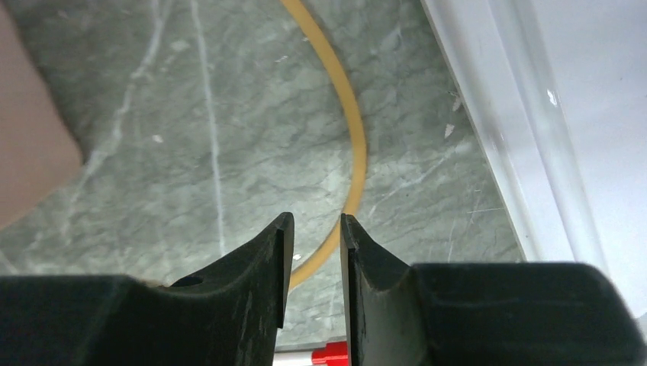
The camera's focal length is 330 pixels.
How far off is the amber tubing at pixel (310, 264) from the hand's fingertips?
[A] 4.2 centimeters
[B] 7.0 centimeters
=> B
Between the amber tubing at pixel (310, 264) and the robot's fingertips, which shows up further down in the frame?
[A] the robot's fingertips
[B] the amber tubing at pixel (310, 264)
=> B
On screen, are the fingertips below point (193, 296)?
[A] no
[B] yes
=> A
